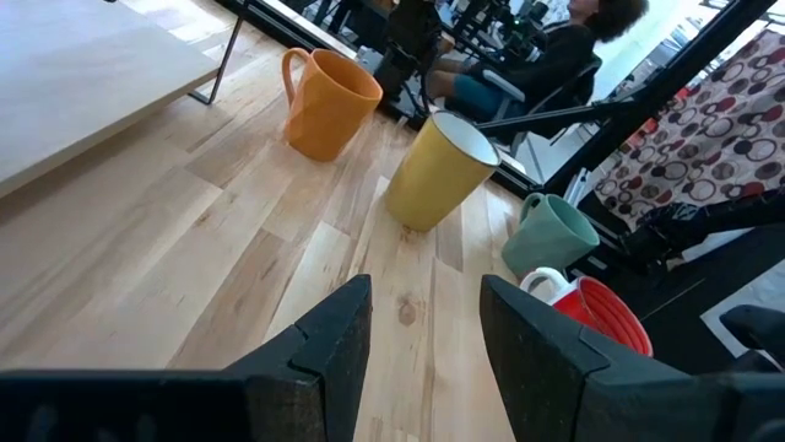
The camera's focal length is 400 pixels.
[request] Suppose a hand passes sideways just in front of the lens, blocking the orange mug at 336,98 later than the green mug at 557,237. From which side, right or left, did it enter?
[reply] Right
[request] From the camera's view, which of left or right makes the statement 'the green mug at 557,237 lies to the ___ of the orange mug at 336,98' untrue?
[reply] Left
